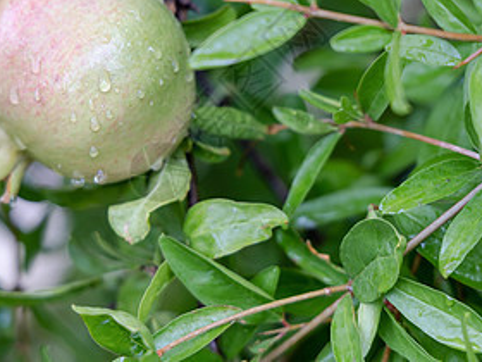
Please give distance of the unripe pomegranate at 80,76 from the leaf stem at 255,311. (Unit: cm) 9.2
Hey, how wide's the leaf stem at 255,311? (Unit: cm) 0.2
